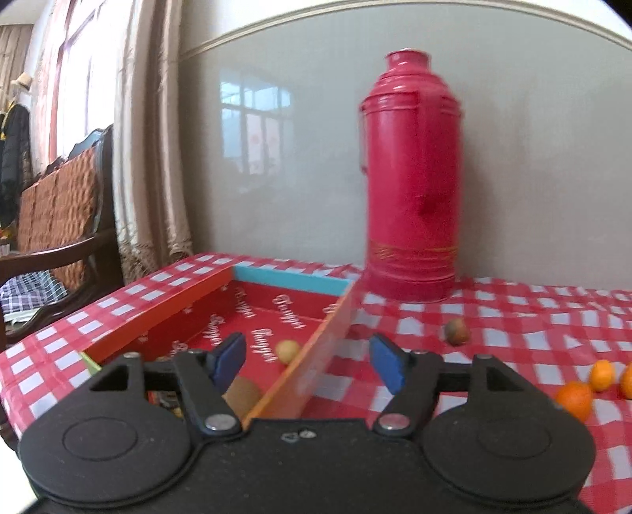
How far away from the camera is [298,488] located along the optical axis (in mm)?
39

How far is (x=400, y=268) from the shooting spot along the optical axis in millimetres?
389

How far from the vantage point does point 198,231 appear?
0.73 m

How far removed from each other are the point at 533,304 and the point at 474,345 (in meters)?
0.17

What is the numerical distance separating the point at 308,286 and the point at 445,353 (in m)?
0.18

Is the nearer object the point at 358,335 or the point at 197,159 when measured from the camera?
the point at 358,335

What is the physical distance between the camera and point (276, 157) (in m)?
0.58

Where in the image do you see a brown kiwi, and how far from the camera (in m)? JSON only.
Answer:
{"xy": [243, 392], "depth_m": 0.189}

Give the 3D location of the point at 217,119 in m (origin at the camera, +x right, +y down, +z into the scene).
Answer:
(-0.216, -0.353, 0.614)

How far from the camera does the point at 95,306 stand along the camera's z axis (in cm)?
39.6

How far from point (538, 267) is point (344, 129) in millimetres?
450

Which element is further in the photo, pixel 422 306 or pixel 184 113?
pixel 184 113

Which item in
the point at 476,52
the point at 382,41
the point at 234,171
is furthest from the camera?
the point at 234,171

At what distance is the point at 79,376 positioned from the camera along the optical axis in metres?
0.23

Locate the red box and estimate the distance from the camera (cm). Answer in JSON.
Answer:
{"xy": [190, 312], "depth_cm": 31.8}

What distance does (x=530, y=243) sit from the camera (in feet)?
1.38

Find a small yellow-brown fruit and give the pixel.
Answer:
(287, 350)

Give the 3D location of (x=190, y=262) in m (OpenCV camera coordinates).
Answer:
(-0.252, -0.013, 0.594)

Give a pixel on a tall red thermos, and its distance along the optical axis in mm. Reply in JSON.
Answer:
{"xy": [411, 186], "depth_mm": 347}

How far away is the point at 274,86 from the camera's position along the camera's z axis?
535mm

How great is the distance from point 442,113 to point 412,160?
0.258ft
